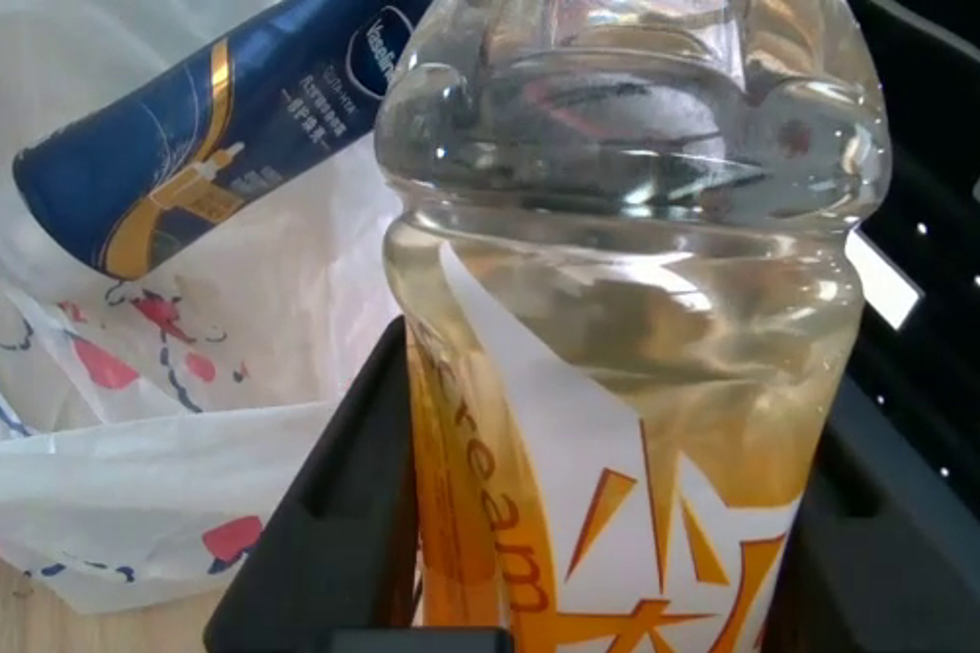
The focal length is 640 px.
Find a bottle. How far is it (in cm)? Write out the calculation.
Location: (149, 173)
Opposite edges: (172, 66), (251, 202)
Apparent size = sqrt((251 - 172)**2 + (202 - 66)**2) = 157 px
True size ~ 5.7 cm
Distance = focal length * true size / apparent size = 640 * 5.7 / 157 = 23.2 cm
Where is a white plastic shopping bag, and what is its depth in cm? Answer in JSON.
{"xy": [106, 476], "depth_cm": 16.8}
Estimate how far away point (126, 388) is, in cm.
24.6
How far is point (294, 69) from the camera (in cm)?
23.3
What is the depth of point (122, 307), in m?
0.293
